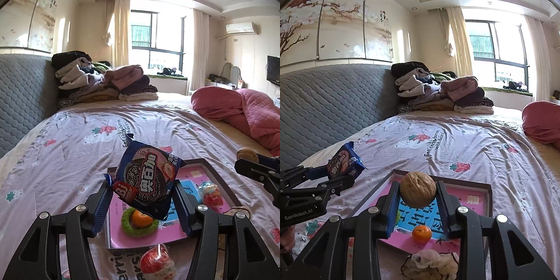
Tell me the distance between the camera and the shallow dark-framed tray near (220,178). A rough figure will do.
about 31 cm
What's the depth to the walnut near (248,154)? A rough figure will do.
about 12 cm
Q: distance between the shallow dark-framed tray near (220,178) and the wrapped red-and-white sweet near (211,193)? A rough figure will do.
about 9 cm
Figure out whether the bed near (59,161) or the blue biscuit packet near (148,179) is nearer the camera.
the blue biscuit packet
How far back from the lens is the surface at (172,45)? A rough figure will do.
about 286 cm
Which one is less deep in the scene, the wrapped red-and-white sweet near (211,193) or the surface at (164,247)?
the surface at (164,247)
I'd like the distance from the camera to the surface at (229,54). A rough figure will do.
about 216 cm
